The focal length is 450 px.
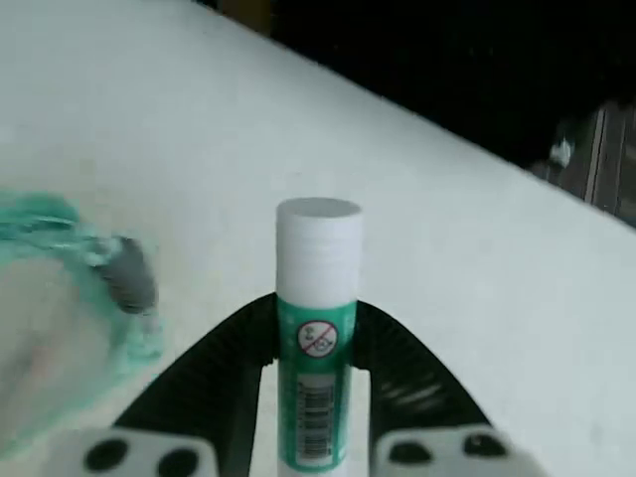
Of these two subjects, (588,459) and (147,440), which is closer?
(147,440)

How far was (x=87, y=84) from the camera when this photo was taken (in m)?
0.390

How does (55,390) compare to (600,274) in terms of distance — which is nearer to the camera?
(55,390)

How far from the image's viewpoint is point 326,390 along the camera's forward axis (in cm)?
12.7

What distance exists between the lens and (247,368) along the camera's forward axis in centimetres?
10.5

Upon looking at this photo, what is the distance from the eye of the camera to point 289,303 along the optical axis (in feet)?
0.402

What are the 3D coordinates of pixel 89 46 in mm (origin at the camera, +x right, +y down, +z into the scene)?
(-216, -174, 405)

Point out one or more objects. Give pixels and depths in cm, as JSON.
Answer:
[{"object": "glue stick", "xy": [318, 288], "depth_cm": 11.9}]

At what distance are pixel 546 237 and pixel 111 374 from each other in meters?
0.380

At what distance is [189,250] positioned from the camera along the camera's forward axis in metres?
0.351

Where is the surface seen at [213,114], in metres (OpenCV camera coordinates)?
(-0.104, -0.111, 0.403)

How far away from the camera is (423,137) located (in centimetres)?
43.9

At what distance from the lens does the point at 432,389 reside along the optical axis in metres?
0.095

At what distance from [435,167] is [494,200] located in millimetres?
63

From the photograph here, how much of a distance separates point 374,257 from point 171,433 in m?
0.305

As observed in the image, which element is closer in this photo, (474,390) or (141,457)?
(141,457)

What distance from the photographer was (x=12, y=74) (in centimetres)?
38.1

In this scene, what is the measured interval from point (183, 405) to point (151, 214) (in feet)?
0.968
